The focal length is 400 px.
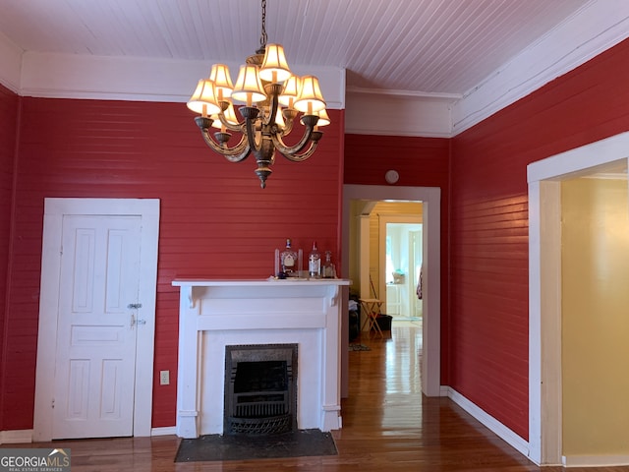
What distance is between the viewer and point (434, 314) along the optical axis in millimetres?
4293

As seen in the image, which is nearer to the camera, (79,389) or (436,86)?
(79,389)

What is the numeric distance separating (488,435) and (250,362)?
2107mm

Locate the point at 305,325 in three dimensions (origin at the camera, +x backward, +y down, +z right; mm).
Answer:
(-3352, 755, -78)

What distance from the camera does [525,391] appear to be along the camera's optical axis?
3064 millimetres

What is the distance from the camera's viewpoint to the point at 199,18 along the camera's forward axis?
2.75 meters

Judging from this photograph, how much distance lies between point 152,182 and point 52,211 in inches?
32.3

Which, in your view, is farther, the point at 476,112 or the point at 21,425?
the point at 476,112

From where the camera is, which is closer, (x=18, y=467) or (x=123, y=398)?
(x=18, y=467)

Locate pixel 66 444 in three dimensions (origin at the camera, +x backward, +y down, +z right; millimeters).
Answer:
(-3098, 1621, -1926)

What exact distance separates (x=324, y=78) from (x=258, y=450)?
309cm

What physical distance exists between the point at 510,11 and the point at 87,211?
347 centimetres

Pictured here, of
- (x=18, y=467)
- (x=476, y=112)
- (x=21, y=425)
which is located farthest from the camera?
(x=476, y=112)

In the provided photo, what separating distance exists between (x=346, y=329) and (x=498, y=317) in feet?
5.00

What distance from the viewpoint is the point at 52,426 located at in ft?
10.4

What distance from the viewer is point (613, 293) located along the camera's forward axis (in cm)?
305

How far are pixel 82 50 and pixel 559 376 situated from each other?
4.48m

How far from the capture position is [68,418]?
126 inches

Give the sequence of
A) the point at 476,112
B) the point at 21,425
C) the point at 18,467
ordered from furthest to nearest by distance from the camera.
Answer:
the point at 476,112
the point at 21,425
the point at 18,467

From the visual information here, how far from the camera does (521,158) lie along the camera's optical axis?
3.19 m

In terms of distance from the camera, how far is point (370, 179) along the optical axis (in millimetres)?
4297

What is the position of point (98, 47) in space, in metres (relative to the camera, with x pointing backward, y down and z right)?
(-3.21, -1.51, -1.73)

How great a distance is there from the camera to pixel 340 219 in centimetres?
353
